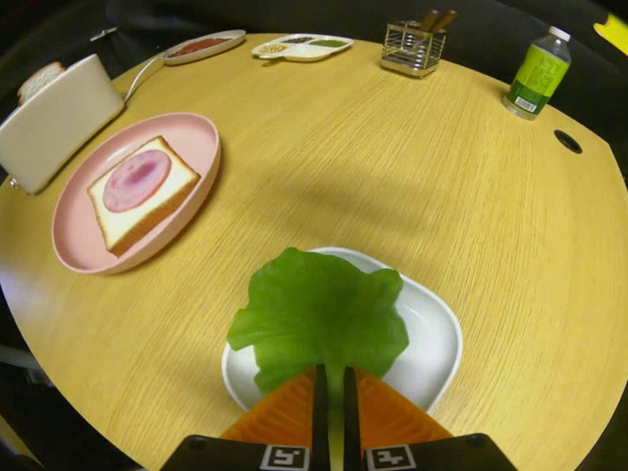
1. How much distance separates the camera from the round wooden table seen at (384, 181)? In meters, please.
0.25
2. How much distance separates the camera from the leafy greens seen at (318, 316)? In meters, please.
0.16
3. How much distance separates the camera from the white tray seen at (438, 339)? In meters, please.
0.17
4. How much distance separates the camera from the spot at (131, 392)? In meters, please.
0.17
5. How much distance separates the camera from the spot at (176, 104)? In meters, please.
0.37
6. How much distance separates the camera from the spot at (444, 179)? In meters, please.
0.25
